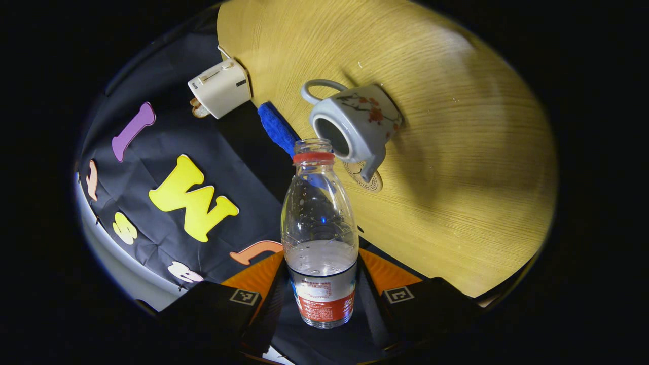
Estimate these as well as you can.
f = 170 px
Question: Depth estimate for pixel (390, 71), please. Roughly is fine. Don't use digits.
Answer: ten centimetres

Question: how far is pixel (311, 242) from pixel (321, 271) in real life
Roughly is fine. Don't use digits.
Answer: two centimetres

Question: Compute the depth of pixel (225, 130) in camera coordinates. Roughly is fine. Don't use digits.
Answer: forty-six centimetres

